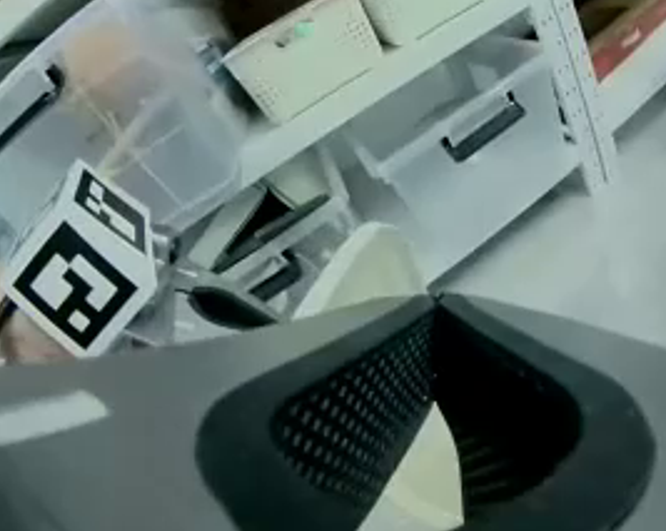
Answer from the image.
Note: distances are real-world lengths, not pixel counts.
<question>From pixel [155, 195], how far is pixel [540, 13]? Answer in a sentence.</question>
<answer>I get 74.6 centimeters.</answer>
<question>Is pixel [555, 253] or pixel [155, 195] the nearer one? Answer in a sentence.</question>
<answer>Pixel [155, 195] is nearer the lens.</answer>
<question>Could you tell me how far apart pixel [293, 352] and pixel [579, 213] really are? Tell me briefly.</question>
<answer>About 97.5 centimeters.</answer>
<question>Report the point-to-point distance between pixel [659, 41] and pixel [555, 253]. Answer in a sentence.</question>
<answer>It comes to 73.8 centimeters.</answer>
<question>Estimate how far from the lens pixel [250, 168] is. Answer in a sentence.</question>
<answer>I'd estimate 64.0 centimeters.</answer>
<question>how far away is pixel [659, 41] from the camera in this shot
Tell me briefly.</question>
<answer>Roughly 68.9 centimeters from the viewpoint.</answer>
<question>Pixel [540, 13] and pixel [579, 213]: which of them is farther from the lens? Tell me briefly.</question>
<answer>Pixel [579, 213], by depth.</answer>
